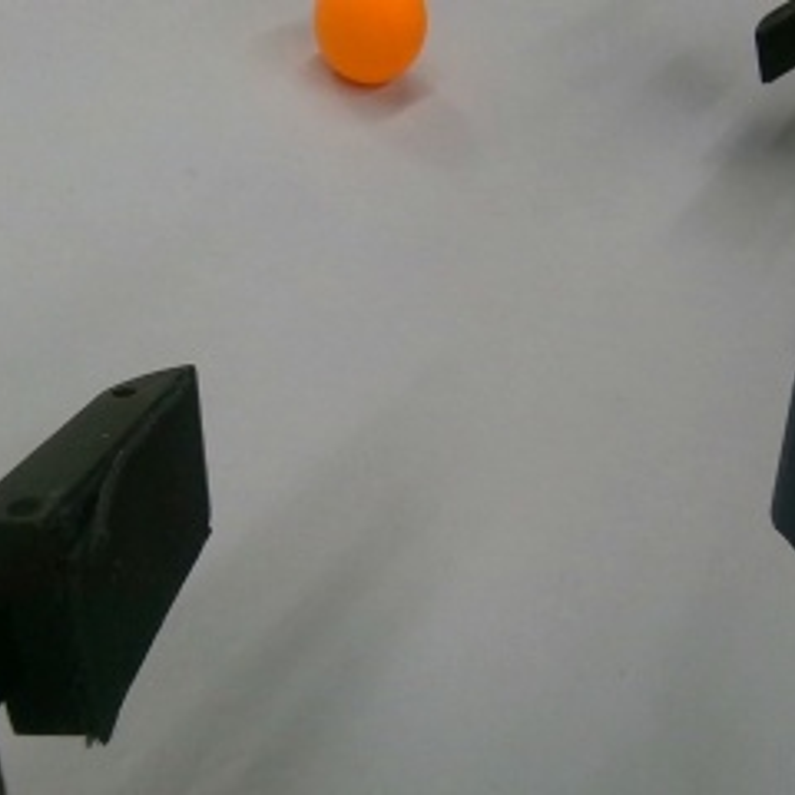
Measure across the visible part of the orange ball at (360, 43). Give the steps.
Physical size: about 3.6 cm
Endpoints: (319, 43), (422, 43)
Size in the image = 422 - 319 = 103 px
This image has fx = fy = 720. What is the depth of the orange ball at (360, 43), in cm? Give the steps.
Depth = focal length * physical size / size in the image = 720 * 3.6 / 103 = 25.2 cm
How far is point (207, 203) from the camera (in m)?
0.216
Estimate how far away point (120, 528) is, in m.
0.075
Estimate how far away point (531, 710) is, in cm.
15.9
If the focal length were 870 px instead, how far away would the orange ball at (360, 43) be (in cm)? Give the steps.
Depth = focal length * physical size / size in the image = 870 * 3.6 / 103 = 30.4 cm
